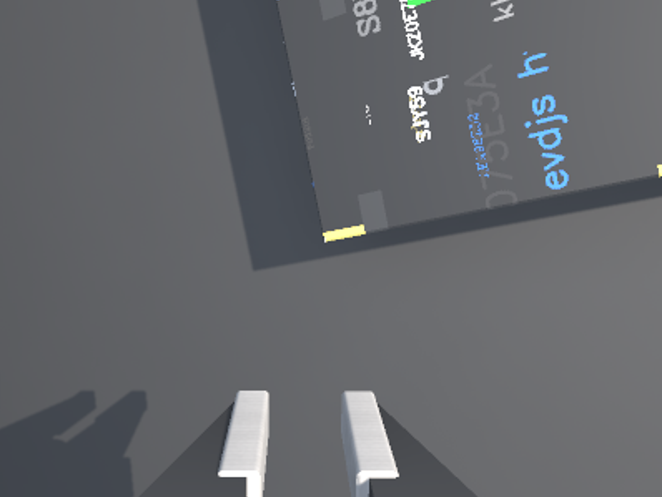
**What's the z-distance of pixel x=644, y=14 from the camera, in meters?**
Approx. 0.166 m.

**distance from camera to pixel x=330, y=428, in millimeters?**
Approx. 264 mm.

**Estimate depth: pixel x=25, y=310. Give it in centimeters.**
Approx. 32.2 cm.

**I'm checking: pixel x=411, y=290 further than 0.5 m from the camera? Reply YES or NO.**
NO.

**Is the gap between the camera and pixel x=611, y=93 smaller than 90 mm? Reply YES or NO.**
NO.

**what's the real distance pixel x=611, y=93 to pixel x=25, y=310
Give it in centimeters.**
Approx. 31.5 cm.

